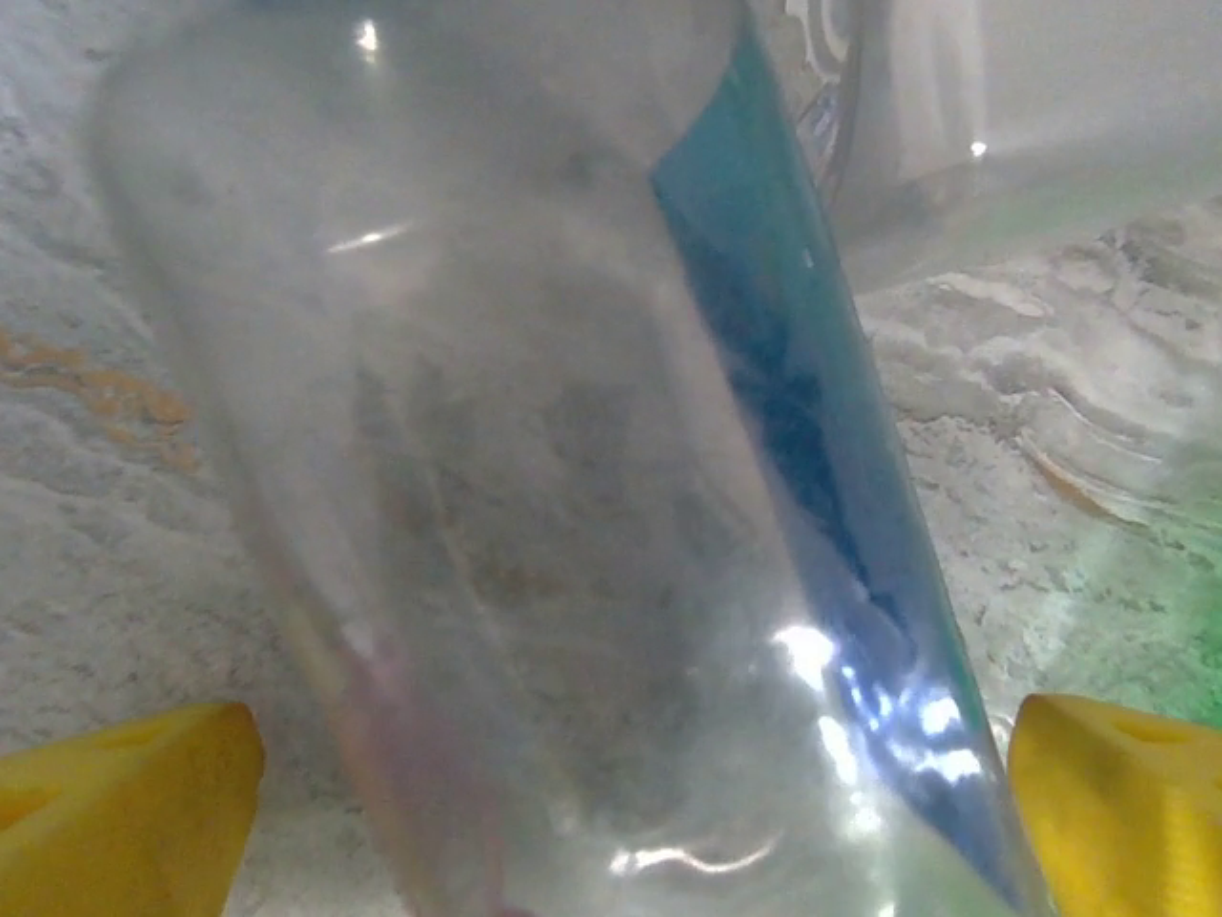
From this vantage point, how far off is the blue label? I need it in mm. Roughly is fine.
Roughly 106 mm from the viewpoint.
